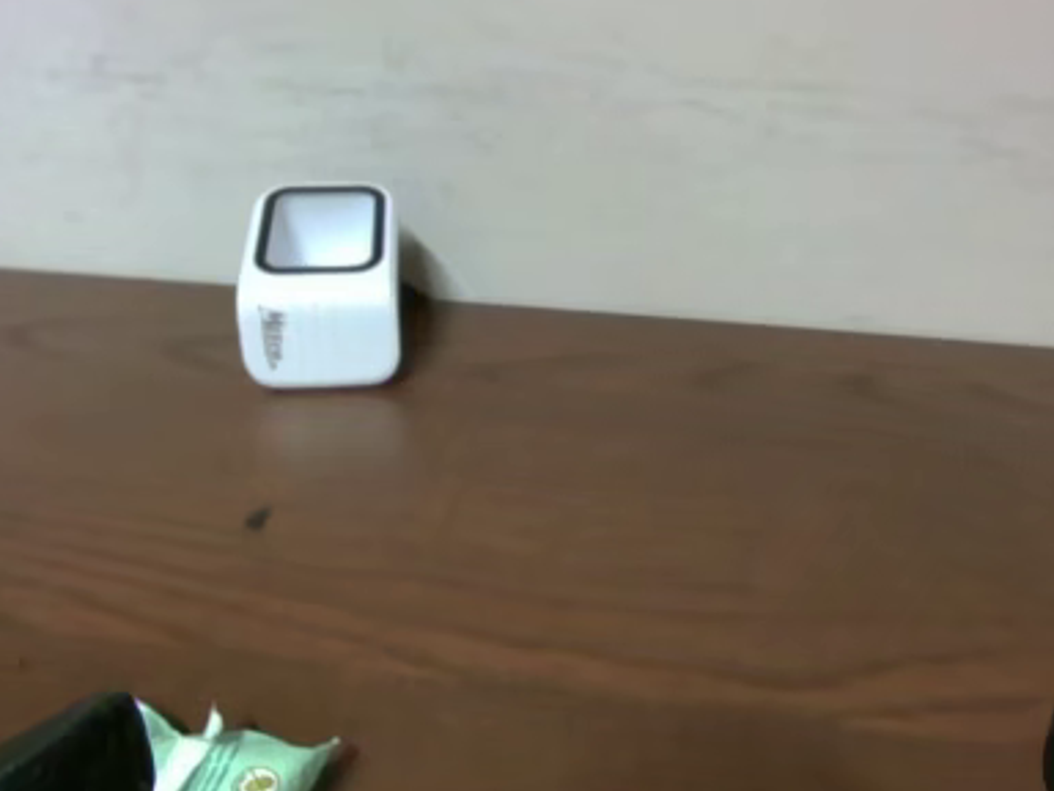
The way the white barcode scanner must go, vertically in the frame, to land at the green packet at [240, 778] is down.
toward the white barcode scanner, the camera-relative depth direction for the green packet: farther
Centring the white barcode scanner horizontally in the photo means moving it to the right.
